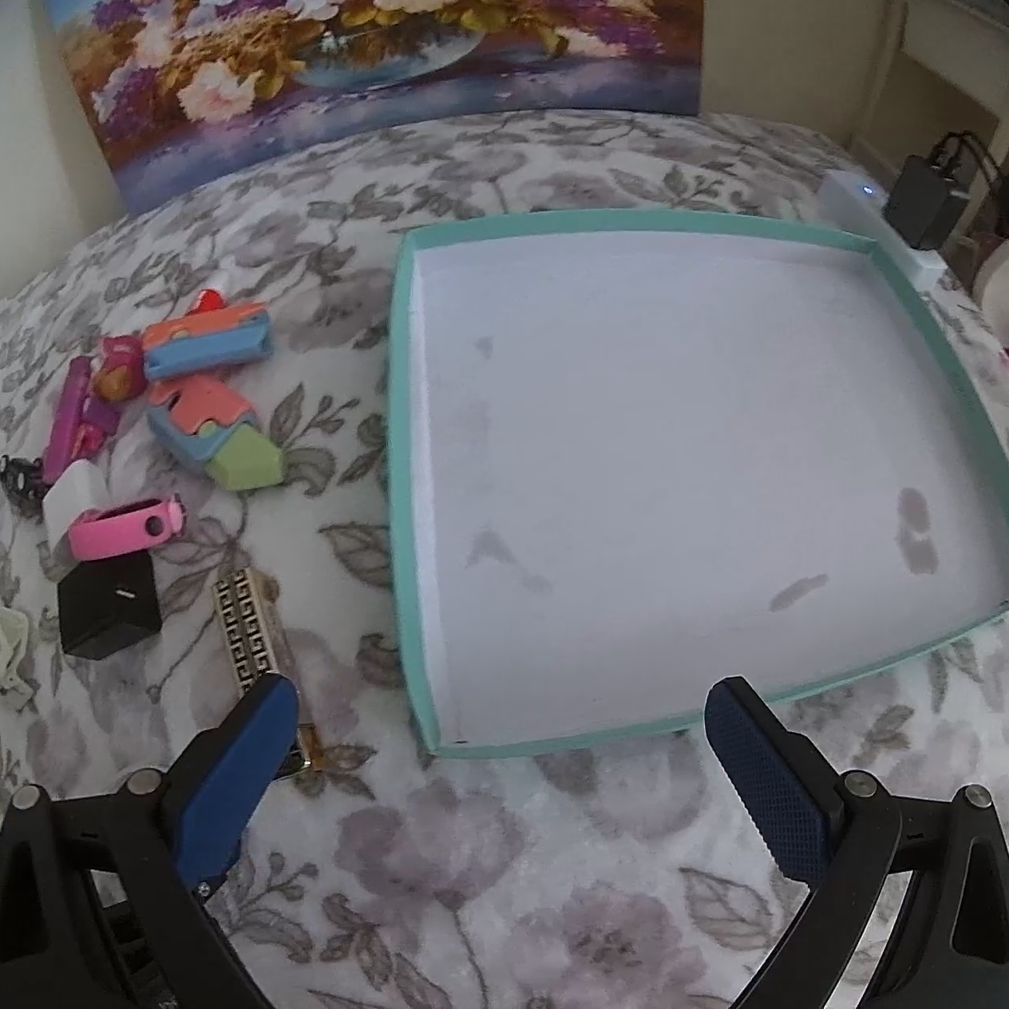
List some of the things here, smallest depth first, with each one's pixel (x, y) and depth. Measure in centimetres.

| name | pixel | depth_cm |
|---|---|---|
| black cube | [106, 607] | 15.4 |
| pink fitness band | [141, 524] | 15.7 |
| gold patterned lighter | [251, 628] | 16.2 |
| blue and orange toy | [210, 428] | 19.2 |
| blue and orange toy | [200, 339] | 19.3 |

